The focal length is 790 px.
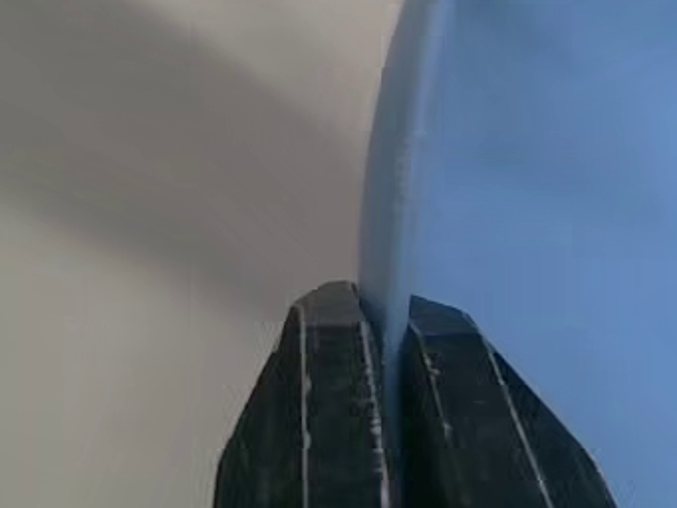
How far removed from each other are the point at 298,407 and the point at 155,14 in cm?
17.3

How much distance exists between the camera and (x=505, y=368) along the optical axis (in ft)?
0.243

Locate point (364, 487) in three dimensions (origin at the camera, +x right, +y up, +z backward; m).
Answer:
(0.002, -0.018, -0.061)

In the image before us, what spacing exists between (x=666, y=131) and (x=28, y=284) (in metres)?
0.133

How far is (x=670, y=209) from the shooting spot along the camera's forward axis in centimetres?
15.2

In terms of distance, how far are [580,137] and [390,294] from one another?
0.072 meters

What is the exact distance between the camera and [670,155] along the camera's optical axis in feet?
0.502

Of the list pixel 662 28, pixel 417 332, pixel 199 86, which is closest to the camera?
pixel 417 332

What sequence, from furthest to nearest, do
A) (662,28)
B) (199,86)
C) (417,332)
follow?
(199,86)
(662,28)
(417,332)

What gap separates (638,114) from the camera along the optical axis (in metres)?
0.147

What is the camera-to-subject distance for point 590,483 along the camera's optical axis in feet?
0.215

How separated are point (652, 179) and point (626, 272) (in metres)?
0.020

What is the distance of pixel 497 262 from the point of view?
0.120 meters

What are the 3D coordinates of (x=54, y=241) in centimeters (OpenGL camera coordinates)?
(-6.3, 0.3, -17.2)

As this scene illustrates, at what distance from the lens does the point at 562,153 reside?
0.133m

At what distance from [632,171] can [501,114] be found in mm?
37

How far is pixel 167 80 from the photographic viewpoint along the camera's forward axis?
0.692 feet

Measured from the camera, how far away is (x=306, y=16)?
0.892 feet

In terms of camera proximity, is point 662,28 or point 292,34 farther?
point 292,34

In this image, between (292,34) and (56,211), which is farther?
(292,34)

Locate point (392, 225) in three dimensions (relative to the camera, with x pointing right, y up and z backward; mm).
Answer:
(5, 3, -80)

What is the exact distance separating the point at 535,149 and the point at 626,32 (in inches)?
1.41
